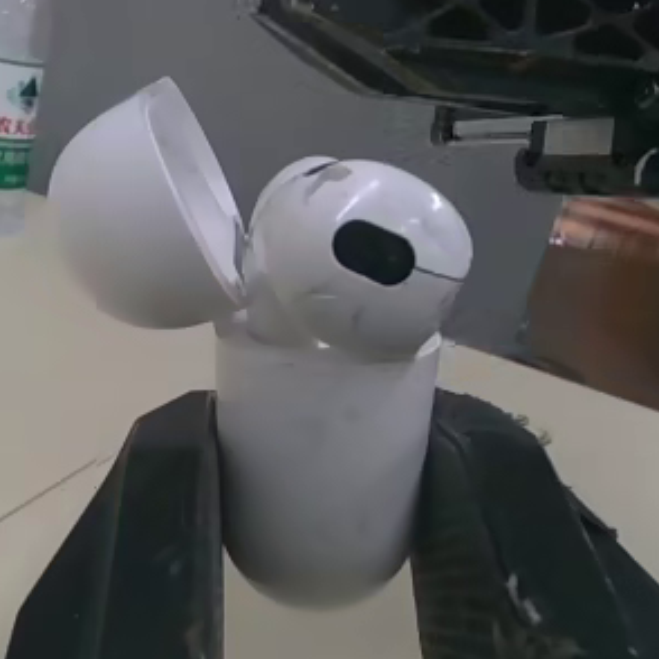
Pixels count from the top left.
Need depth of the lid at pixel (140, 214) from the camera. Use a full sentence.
The distance from the camera to the lid at pixel (140, 214) is 7.4 centimeters.

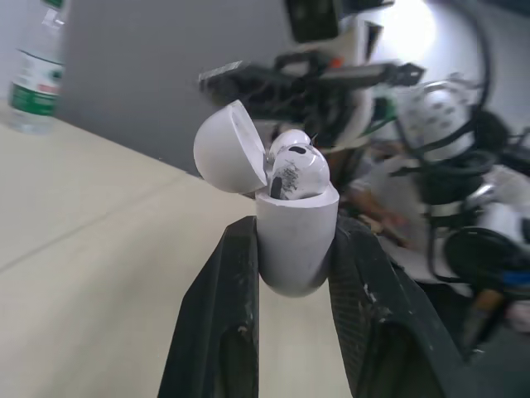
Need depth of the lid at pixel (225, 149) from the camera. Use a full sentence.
The distance from the camera to the lid at pixel (225, 149) is 7.5 centimeters.

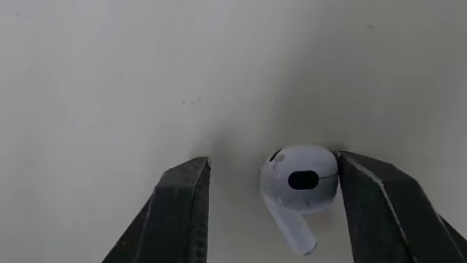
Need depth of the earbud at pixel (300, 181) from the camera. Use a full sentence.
The distance from the camera to the earbud at pixel (300, 181) is 10.5 centimeters.

